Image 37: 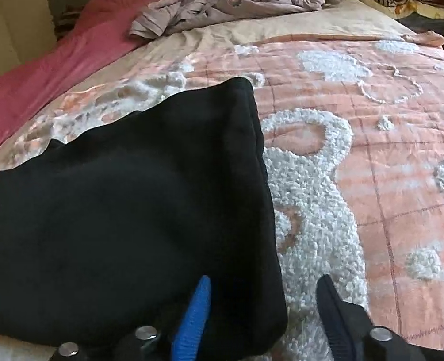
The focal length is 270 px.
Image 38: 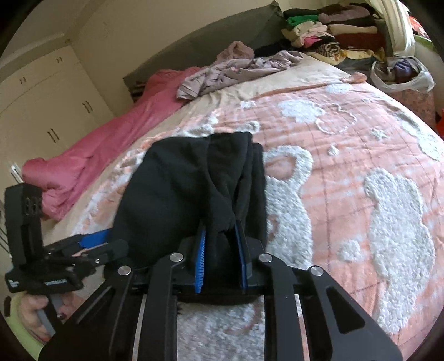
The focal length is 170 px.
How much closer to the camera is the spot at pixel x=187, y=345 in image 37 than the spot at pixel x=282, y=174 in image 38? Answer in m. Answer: 0.134 meters
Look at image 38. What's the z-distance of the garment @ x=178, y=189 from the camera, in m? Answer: approximately 0.186 meters
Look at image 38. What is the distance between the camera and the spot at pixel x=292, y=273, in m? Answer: approximately 0.066 meters
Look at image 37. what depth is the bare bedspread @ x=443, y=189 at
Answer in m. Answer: approximately 0.142 meters
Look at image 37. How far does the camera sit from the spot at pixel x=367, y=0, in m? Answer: approximately 0.988 meters
